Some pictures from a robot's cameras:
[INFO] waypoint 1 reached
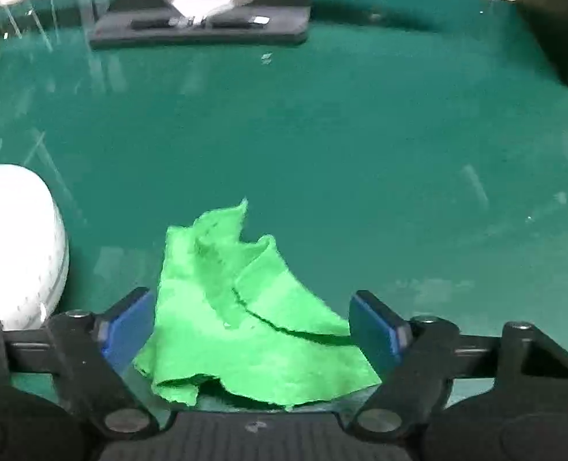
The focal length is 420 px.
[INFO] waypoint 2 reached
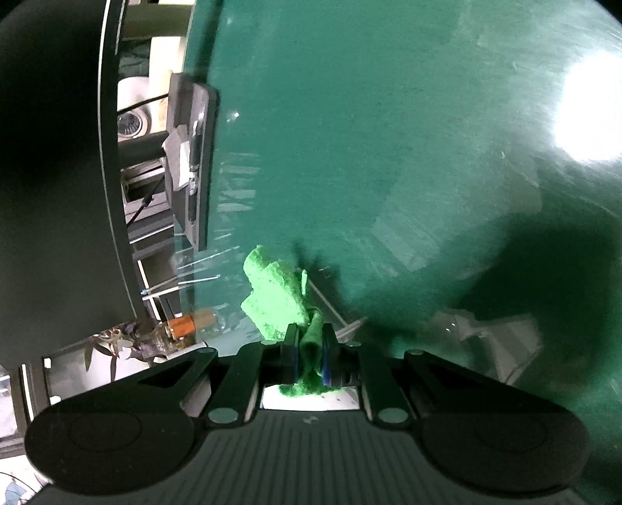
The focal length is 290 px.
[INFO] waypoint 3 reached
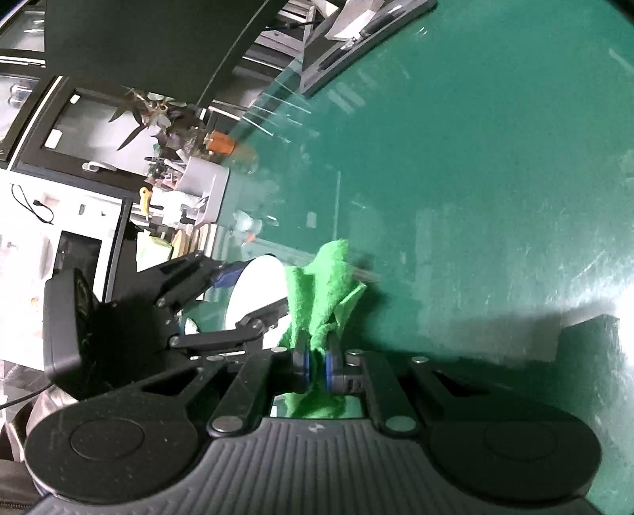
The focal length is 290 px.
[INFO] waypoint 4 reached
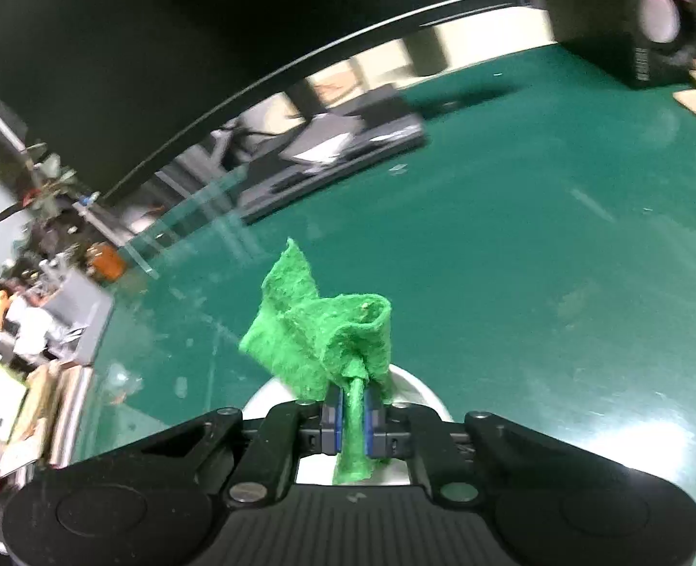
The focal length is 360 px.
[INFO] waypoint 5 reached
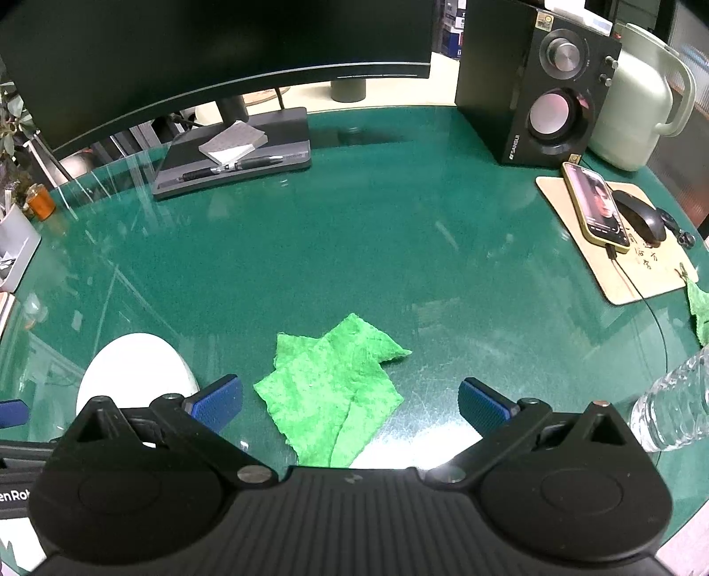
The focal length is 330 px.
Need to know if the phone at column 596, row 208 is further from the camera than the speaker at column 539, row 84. yes
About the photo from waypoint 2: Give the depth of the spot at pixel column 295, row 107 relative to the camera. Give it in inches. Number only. 6.7
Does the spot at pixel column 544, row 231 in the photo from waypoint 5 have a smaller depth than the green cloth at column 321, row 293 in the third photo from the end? no
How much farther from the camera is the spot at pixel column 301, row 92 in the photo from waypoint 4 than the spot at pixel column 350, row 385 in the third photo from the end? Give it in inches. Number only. 11.7
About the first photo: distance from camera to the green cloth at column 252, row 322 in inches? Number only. 8.1
